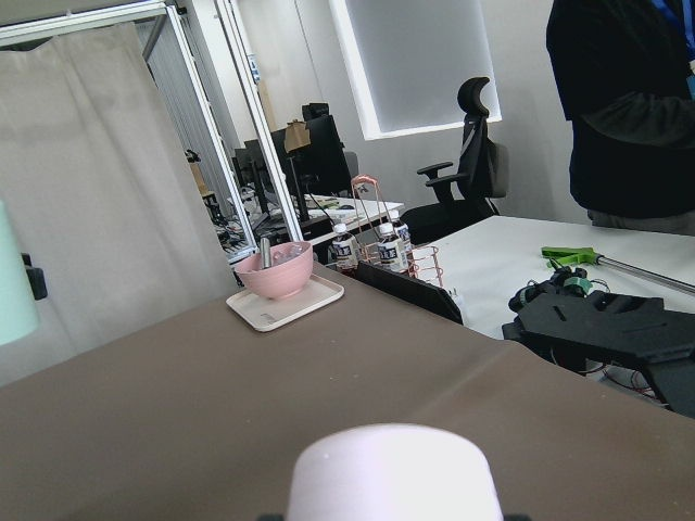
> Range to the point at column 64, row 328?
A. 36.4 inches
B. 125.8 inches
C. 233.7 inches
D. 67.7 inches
D
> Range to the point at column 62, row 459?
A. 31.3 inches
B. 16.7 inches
A
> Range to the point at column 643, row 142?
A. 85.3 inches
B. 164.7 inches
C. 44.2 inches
C
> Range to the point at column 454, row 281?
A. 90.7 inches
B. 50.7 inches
B
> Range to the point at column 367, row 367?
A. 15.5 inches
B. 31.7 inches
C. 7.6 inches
B
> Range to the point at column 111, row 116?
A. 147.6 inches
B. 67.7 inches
B
